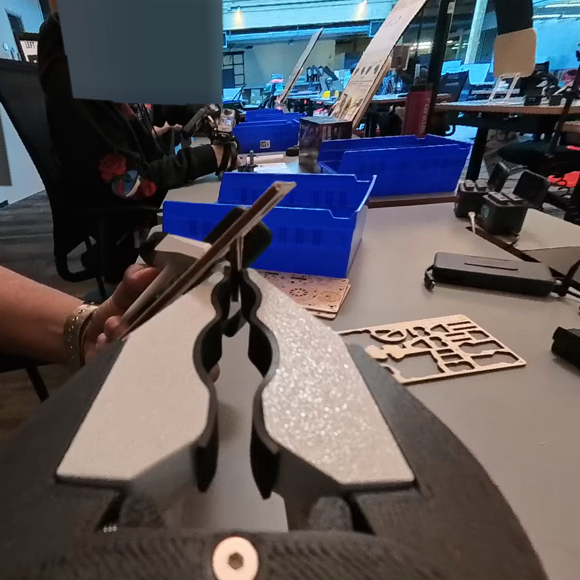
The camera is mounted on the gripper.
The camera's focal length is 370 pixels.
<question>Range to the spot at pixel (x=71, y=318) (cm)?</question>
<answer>Around 33.4 cm.</answer>
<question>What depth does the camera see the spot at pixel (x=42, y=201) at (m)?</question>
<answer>Close to 3.933 m.</answer>
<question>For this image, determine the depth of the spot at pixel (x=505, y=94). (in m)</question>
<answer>It's 2.688 m away.</answer>
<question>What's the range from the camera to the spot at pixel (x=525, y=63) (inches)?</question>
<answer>Approximately 95.1 in.</answer>
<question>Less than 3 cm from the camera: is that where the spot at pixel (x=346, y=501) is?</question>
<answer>Nope</answer>
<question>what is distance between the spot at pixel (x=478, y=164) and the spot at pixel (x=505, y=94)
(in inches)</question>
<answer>About 25.5 in, straight-line.</answer>
